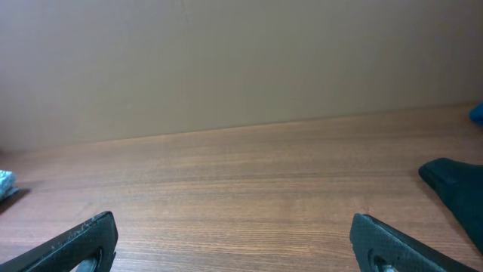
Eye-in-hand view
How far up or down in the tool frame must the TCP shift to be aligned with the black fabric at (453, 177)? 10.6cm down.
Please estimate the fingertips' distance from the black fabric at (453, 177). 34.7cm.
